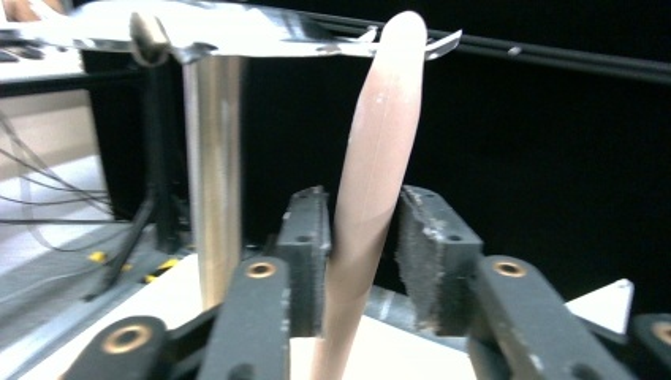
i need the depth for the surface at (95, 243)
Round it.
1.5 m
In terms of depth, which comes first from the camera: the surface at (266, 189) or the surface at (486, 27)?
the surface at (486, 27)
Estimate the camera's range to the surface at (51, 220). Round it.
1.6 m
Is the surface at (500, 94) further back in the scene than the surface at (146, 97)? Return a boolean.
false
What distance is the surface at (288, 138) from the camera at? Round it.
1.2 m
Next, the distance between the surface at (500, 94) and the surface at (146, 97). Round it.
1.1 m
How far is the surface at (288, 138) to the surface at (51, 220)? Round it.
1.3 m
